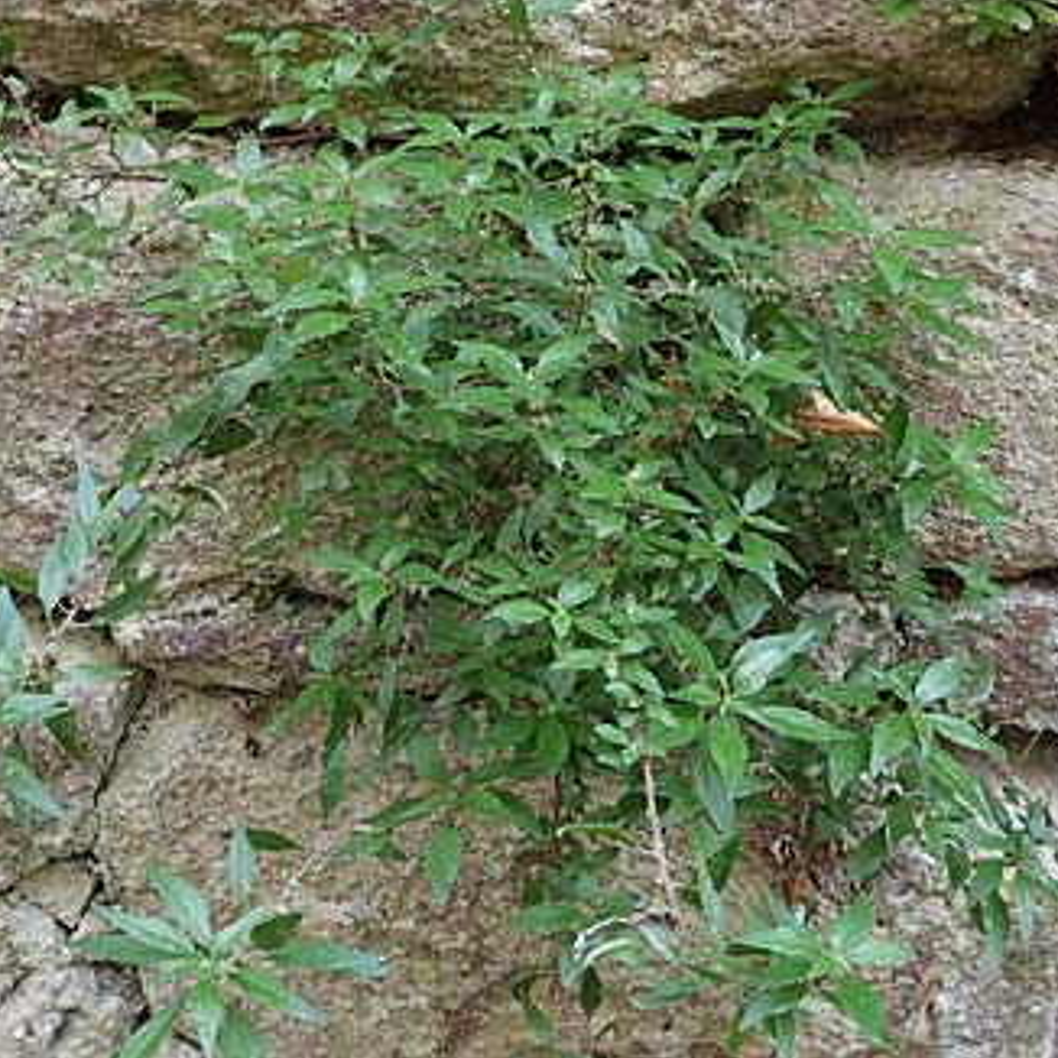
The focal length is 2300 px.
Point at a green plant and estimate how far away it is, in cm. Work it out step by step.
Pixel: (592, 520)
Edge pixels: (300, 34), (884, 1036)
Size in the image = √((884 - 300)² + (1036 - 34)²) = 1160 px
Real size ≈ 42.7 cm
Depth = focal length · real size / size in the image = 2300 · 42.7 / 1160 = 84.7 cm
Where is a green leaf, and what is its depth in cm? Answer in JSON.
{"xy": [137, 1056], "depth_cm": 75.3}
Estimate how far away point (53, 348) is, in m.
0.91
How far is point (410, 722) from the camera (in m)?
0.86
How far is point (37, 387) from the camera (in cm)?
91.0
